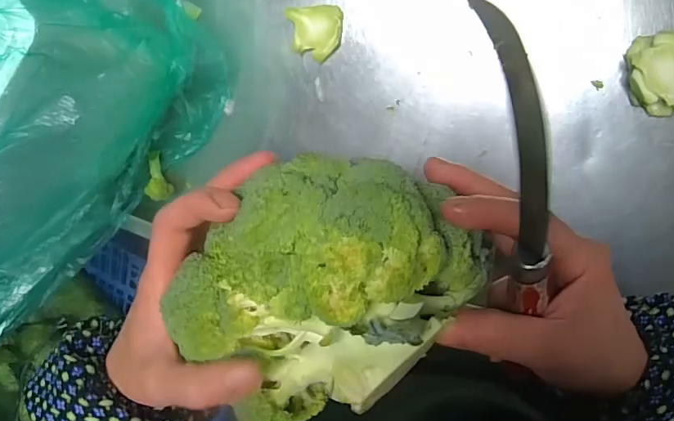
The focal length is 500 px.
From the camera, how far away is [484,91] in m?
0.415

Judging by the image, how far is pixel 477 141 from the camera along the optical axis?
426 mm

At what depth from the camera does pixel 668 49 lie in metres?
0.336

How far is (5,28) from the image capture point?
0.269 meters

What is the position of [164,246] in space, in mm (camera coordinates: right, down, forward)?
(-80, 18, 226)

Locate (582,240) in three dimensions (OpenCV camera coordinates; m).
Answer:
(0.110, 0.018, 0.206)

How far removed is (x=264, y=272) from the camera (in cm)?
18.3

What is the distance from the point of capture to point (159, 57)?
415mm

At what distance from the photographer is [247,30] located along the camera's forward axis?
466mm

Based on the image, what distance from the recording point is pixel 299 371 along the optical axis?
222 millimetres

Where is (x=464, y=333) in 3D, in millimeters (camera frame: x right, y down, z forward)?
(56, 54, 208)

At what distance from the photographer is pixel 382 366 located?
194 mm
